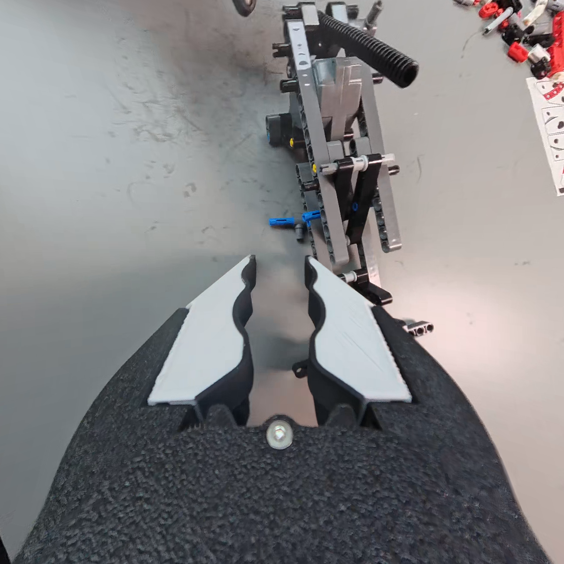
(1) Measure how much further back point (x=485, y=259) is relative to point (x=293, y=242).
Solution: about 0.029 metres
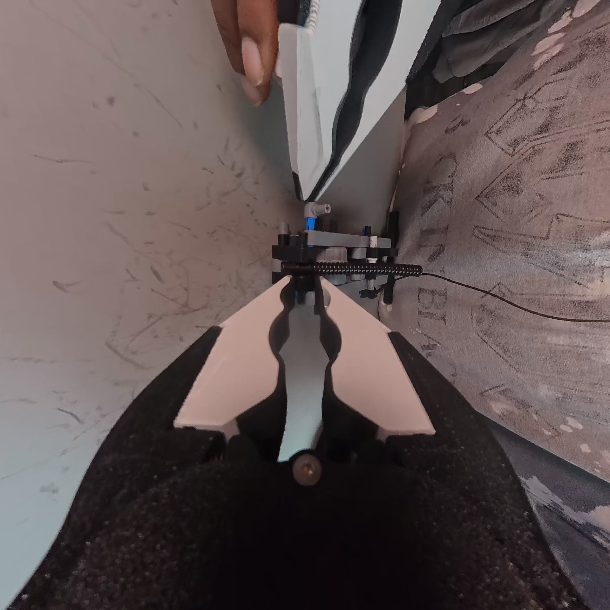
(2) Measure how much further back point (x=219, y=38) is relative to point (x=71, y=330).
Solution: about 0.024 metres
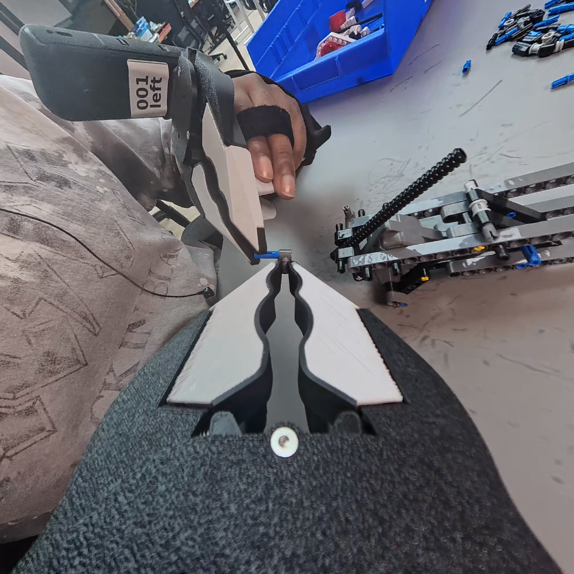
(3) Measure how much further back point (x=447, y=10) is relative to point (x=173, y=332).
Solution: about 0.067 metres
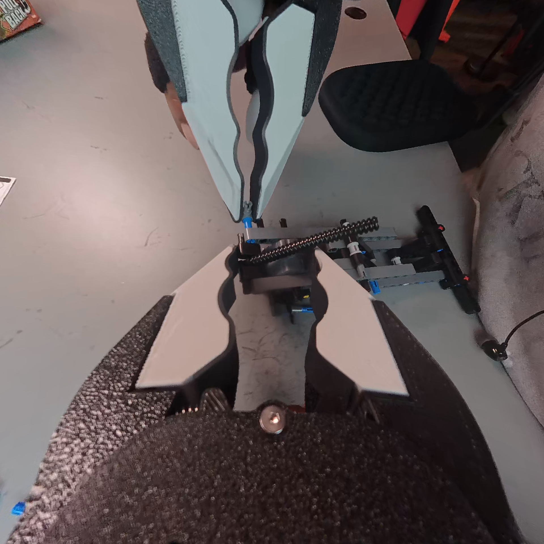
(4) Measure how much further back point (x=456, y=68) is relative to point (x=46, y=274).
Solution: about 1.436 metres
